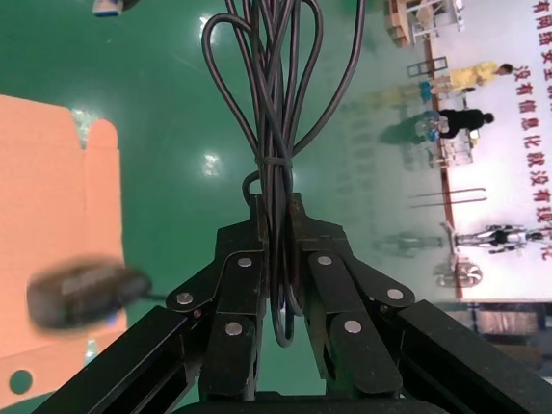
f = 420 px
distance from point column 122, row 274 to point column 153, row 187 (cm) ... 14.4
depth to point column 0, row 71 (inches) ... 18.7
